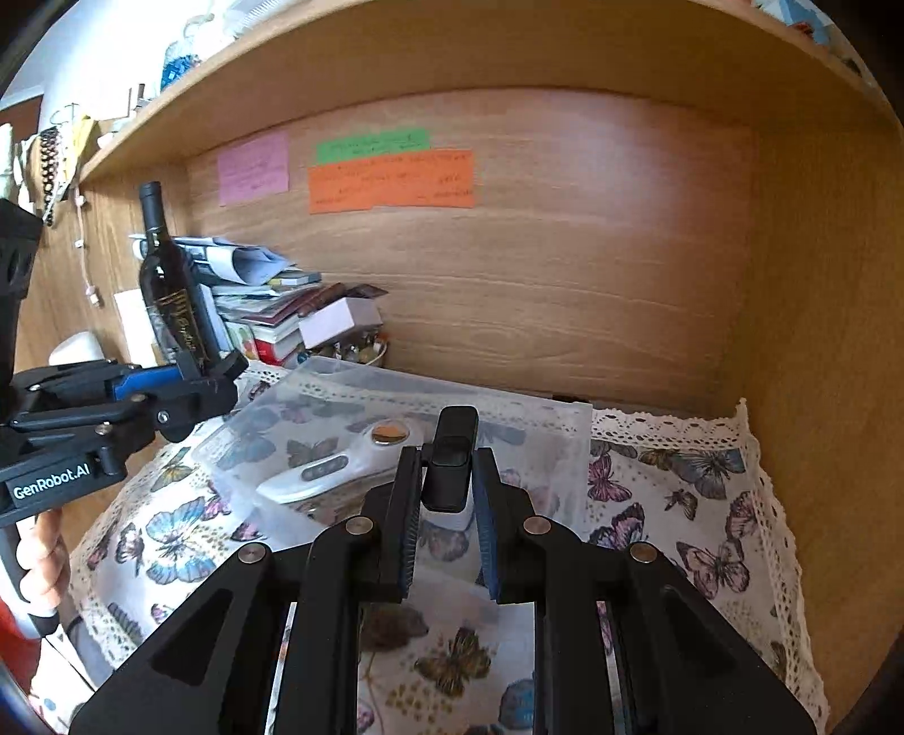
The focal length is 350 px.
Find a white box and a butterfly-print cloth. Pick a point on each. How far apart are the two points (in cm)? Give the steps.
White box: pixel (346, 315), depth ≈ 35.2 cm
Butterfly-print cloth: pixel (447, 662), depth ≈ 15.0 cm
Gap in the image plane ≈ 25.0 cm
Depth gap = 35.2 - 15.0 = 20.2 cm
Distance = √(gap in the image plane² + depth gap²) = √(25.0² + 20.2²) = 32.1 cm
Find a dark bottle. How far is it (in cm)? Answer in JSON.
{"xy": [168, 284], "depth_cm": 26.8}
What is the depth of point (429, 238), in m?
0.356
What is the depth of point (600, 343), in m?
0.356
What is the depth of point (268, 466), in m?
0.285
